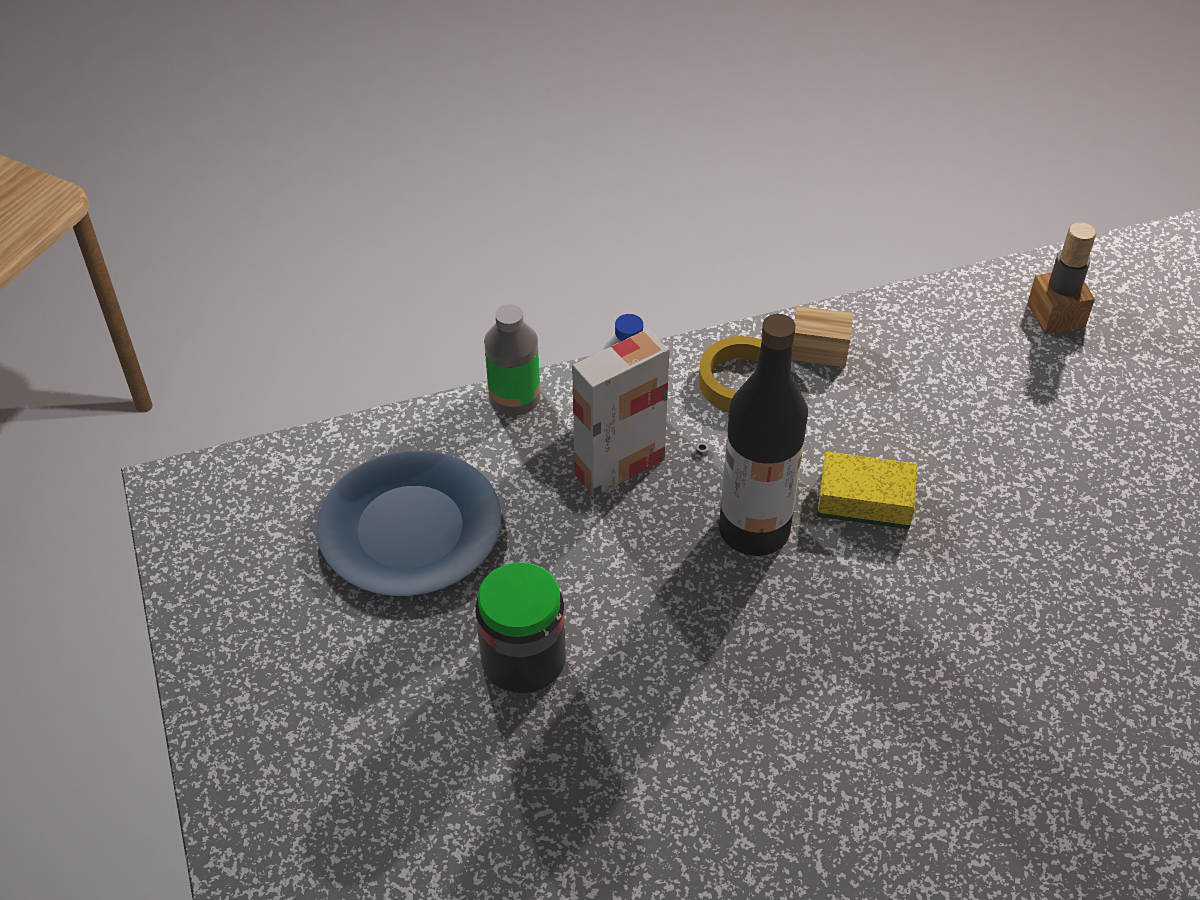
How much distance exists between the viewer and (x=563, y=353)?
2682mm

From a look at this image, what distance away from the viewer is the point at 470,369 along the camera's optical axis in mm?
2657

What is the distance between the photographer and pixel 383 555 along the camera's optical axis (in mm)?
1593

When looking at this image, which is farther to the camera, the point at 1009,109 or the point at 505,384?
the point at 1009,109

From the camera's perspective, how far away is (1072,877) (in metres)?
1.364

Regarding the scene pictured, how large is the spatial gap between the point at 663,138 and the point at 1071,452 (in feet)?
5.153

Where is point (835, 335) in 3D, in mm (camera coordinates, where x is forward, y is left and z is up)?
(1742, -269, 131)

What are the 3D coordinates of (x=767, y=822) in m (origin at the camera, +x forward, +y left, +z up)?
(1.399, -0.153, -0.341)

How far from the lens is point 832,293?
277.8cm

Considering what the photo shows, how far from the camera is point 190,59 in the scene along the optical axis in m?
3.250

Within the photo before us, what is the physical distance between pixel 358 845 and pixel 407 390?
4.355 feet

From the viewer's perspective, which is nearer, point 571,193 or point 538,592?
point 538,592

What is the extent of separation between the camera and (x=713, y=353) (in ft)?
5.753

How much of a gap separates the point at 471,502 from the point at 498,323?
7.65 inches

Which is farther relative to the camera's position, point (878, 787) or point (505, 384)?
point (505, 384)

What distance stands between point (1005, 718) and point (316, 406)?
4.817ft

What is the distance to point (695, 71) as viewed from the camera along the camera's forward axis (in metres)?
3.217
